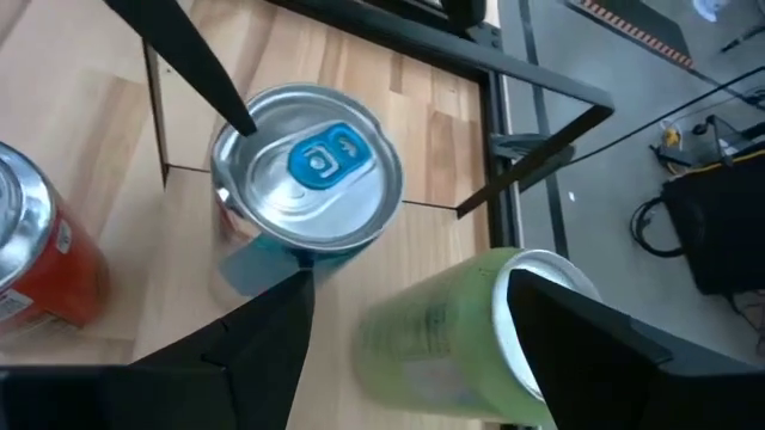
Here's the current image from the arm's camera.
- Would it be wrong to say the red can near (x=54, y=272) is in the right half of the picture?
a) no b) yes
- b
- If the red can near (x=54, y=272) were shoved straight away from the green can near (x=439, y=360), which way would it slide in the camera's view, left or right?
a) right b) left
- b
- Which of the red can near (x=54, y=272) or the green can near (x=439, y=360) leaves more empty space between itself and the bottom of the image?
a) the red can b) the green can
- a
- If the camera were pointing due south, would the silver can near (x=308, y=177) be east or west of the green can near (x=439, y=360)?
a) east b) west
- a
